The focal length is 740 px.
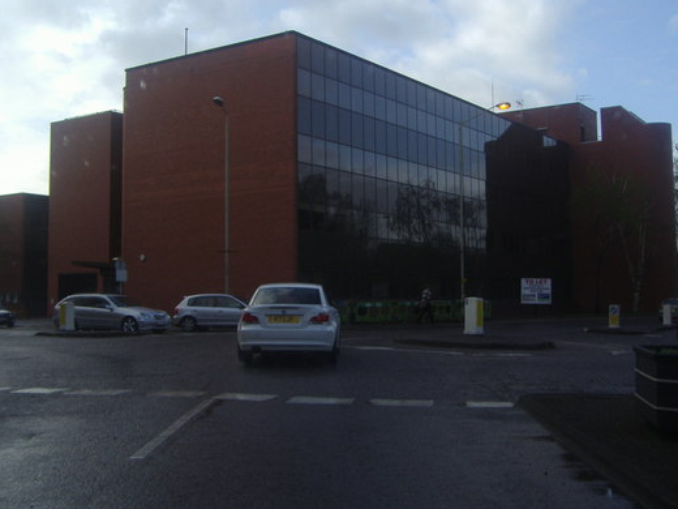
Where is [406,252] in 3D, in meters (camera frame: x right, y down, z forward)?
(4.00, -0.12, 44.18)

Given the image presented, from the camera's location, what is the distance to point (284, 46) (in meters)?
36.6

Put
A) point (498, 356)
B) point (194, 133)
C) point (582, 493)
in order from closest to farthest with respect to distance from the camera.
1. point (582, 493)
2. point (498, 356)
3. point (194, 133)

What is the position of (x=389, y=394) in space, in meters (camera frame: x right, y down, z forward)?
(0.74, 2.05, 10.90)

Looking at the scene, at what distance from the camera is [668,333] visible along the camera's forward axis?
29.8 meters

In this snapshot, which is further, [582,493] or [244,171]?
[244,171]

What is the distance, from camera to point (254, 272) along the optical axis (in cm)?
3720

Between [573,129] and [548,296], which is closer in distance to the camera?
[548,296]

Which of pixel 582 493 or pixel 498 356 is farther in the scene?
pixel 498 356

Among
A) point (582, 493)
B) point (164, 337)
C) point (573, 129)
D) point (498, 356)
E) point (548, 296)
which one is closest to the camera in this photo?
point (582, 493)

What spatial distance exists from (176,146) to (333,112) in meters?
8.89

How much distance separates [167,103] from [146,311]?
17.3m

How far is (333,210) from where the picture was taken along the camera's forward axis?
3835 centimetres

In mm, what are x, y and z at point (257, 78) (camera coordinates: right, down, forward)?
(-4118, -8868, 37413)

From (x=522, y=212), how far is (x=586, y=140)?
14770 millimetres

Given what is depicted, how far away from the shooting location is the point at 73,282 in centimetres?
4796

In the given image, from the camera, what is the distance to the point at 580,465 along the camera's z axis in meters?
6.61

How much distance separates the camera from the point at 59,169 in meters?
50.4

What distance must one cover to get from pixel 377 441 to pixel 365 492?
1.93m

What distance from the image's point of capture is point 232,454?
697 cm

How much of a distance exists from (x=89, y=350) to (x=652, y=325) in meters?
28.9

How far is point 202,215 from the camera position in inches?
1547

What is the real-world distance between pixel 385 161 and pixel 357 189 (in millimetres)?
3626
